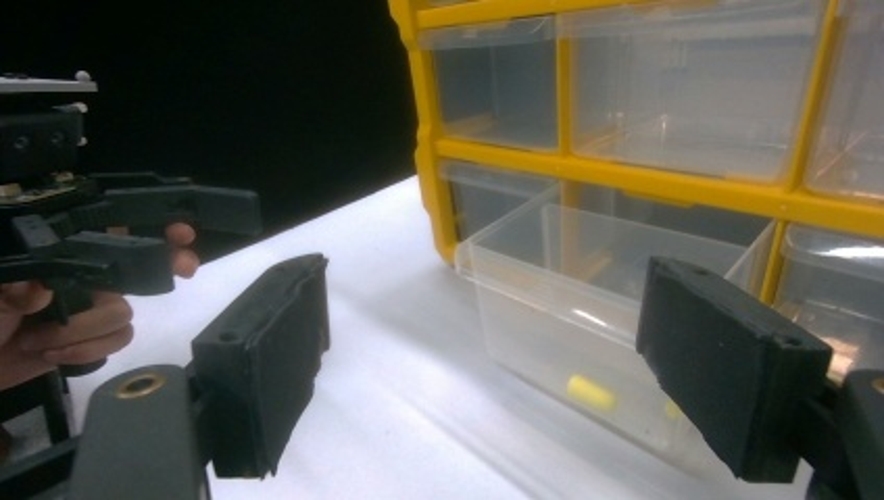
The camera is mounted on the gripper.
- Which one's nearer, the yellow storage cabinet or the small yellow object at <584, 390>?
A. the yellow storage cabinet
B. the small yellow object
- B.
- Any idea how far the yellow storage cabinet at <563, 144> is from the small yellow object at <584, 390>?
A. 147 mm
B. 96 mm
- A.
